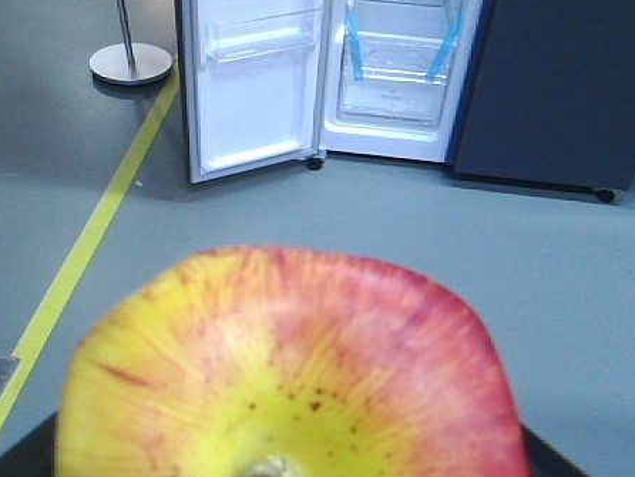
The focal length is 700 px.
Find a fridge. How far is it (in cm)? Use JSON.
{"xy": [311, 60], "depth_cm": 176.7}
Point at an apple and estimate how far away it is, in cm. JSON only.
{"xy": [292, 466], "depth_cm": 9.2}
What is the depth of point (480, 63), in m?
1.753
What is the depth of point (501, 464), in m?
0.091
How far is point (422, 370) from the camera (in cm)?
9.4
